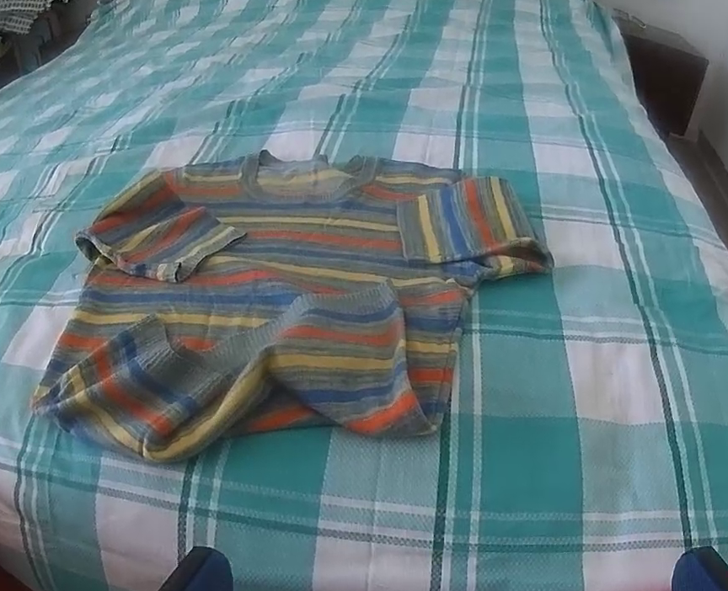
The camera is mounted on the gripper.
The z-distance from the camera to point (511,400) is 36.3 centimetres.
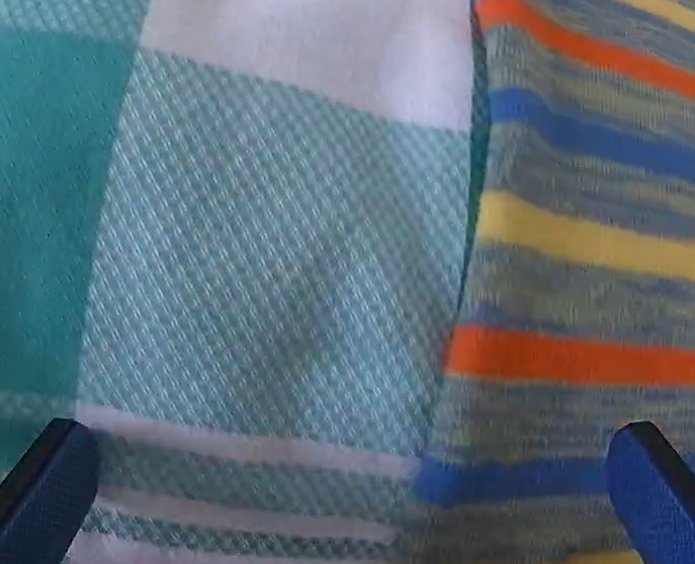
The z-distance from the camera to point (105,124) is 11.3 centimetres.
